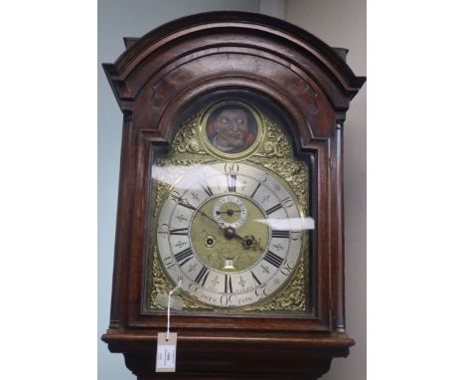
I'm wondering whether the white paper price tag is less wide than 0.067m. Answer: Yes
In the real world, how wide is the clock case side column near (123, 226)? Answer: 0.02m
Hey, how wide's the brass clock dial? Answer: 0.28m
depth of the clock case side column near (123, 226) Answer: 1.78m
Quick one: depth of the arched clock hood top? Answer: 1.85m
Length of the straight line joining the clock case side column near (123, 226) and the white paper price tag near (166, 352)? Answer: 0.25m
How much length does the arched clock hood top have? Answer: 0.51m
